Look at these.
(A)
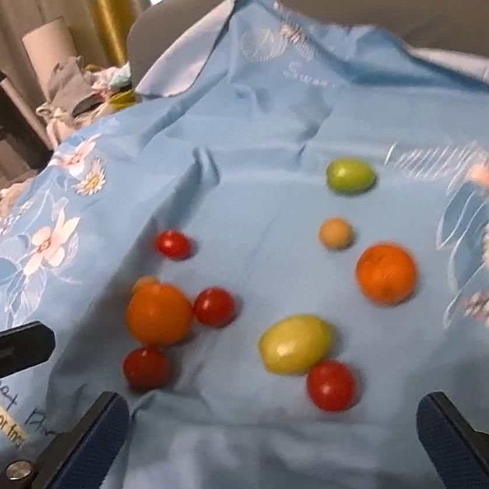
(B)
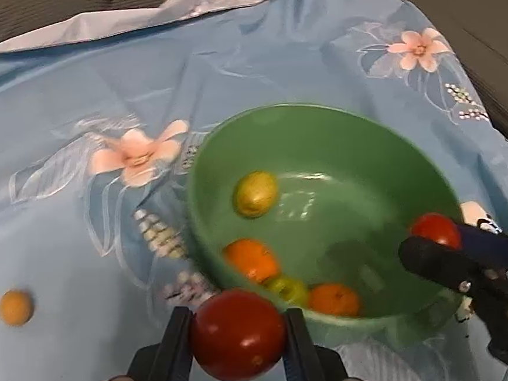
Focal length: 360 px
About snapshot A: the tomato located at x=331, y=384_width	2.8 cm.
